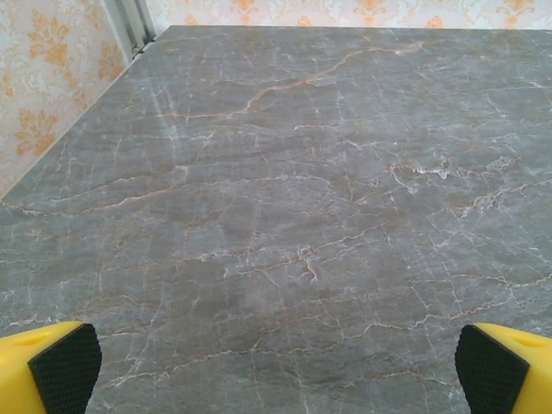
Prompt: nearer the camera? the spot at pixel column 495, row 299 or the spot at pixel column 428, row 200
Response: The spot at pixel column 495, row 299

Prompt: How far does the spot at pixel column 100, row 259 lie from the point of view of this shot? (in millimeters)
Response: 219mm

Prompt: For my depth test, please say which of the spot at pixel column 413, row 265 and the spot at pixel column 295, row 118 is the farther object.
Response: The spot at pixel column 295, row 118

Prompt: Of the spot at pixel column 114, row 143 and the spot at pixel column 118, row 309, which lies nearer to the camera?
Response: The spot at pixel column 118, row 309

